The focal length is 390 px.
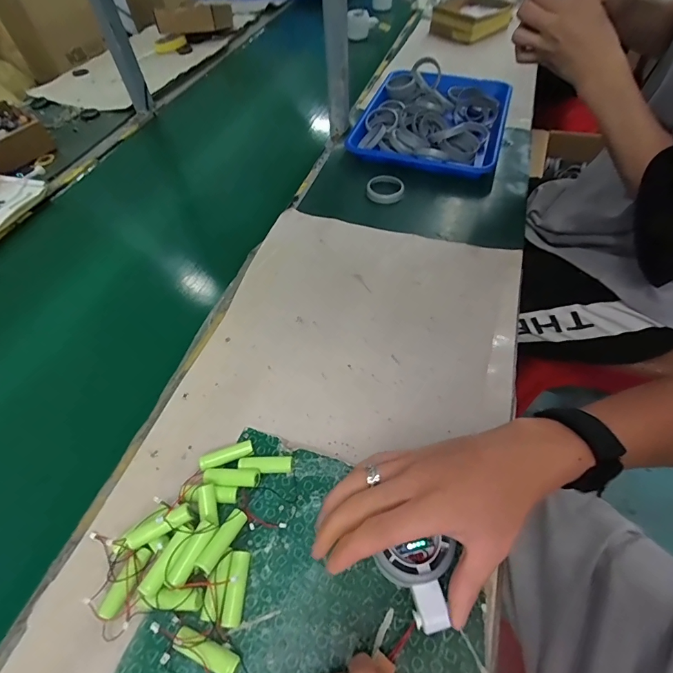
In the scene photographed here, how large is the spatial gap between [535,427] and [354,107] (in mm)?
728

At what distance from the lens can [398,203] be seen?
0.61 metres

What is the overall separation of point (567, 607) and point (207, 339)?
0.51 meters

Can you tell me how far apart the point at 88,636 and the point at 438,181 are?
26.13 inches

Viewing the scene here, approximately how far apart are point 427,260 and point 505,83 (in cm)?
52.0

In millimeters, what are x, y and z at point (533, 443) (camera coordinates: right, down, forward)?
(134, 73, 264)

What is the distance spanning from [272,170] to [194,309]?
0.38 m

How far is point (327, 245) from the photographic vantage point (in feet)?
1.73

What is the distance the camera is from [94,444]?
0.66 m

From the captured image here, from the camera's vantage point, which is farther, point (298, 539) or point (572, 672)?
point (572, 672)

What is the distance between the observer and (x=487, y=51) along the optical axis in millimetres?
874

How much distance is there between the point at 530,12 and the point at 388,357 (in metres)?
0.47

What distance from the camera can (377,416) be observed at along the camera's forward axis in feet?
1.26

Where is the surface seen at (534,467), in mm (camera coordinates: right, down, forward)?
(130, 86, 254)

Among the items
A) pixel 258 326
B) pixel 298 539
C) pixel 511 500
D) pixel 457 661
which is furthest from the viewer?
pixel 258 326

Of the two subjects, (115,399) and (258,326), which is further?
(115,399)

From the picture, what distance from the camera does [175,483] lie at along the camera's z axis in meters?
0.35

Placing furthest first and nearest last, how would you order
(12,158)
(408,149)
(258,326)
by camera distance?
(12,158)
(408,149)
(258,326)

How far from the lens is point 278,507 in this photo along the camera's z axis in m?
0.34

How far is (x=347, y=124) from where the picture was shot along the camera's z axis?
2.285 feet

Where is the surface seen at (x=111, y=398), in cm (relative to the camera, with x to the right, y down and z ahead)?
(-39.5, 10.9, 67.7)

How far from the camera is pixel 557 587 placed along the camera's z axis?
45.2cm

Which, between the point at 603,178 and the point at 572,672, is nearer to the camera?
the point at 572,672
